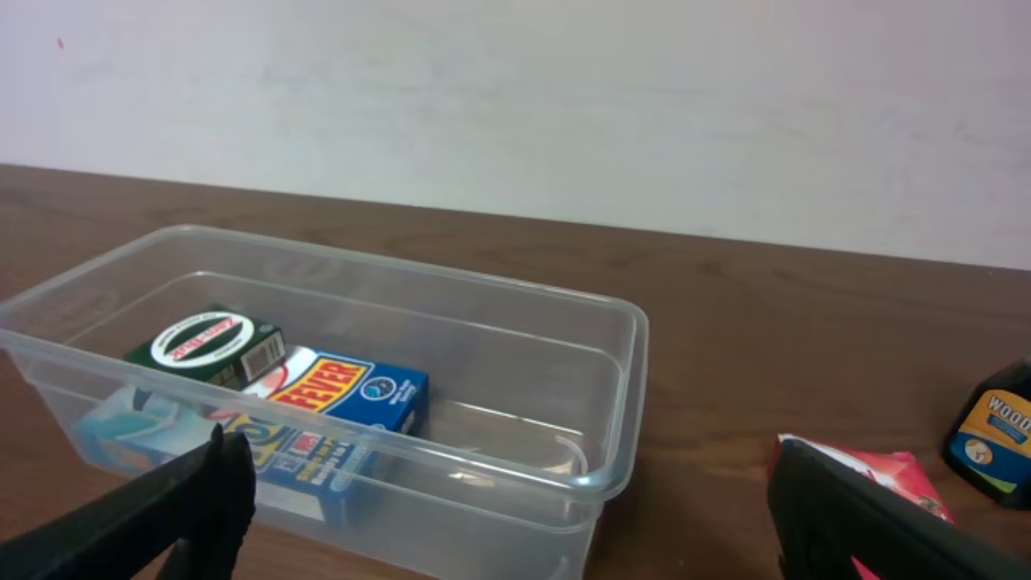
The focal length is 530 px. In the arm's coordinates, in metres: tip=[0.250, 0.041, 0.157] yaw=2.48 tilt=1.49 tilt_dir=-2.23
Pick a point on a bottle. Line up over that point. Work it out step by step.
Bottle: pixel (997, 435)
Spot straight below the gripper: below the picture
Offset right in the picture ≈ 0.268 m
Offset up in the picture ≈ 0.150 m
Picture right, in the arm's axes = (cos(yaw), sin(yaw)) = (cos(2.48), sin(2.48)) = (-0.789, 0.614)
Picture up, in the arm's axes = (-sin(yaw), cos(yaw)) = (-0.614, -0.789)
Move = offset right · picture right + offset up · picture up = 0.268 · (-0.789, 0.614) + 0.150 · (-0.614, -0.789) = (-0.304, 0.046) m
New position = tip + move = (0.250, 0.041) + (-0.304, 0.046) = (-0.054, 0.087) m
Length of the move = √((-0.304)² + 0.046²) = 0.307 m
Already lined up (within 0.02 m)? 0.307 ≥ 0.02, so no
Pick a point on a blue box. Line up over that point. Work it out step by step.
Blue box: pixel (348, 401)
Spot straight below the gripper: below the picture
Offset right in the picture ≈ -0.097 m
Offset up in the picture ≈ 0.165 m
Picture right, in the arm's axes = (cos(yaw), sin(yaw)) = (cos(2.48), sin(2.48)) = (-0.789, 0.614)
Picture up, in the arm's axes = (-sin(yaw), cos(yaw)) = (-0.614, -0.789)
Move = offset right · picture right + offset up · picture up = -0.097 · (-0.789, 0.614) + 0.165 · (-0.614, -0.789) = (-0.025, -0.190) m
New position = tip + move = (0.250, 0.041) + (-0.025, -0.190) = (0.225, -0.149) m
Length of the move = √((-0.025)² + (-0.190)²) = 0.192 m
Already lined up (within 0.02 m)? 0.192 ≥ 0.02, so no
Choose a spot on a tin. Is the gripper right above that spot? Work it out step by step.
Tin: pixel (205, 342)
Spot straight below the gripper: below the picture
Offset right in the picture ≈ -0.185 m
Offset up in the picture ≈ 0.188 m
Picture right, in the arm's axes = (cos(yaw), sin(yaw)) = (cos(2.48), sin(2.48)) = (-0.789, 0.614)
Picture up, in the arm's axes = (-sin(yaw), cos(yaw)) = (-0.614, -0.789)
Move = offset right · picture right + offset up · picture up = -0.185 · (-0.789, 0.614) + 0.188 · (-0.614, -0.789) = (0.031, -0.262) m
New position = tip + move = (0.250, 0.041) + (0.031, -0.262) = (0.281, -0.221) m
Length of the move = √(0.031² + (-0.262)²) = 0.264 m
Lined up (within 0.02 m)? 0.264 ≥ 0.02, so no
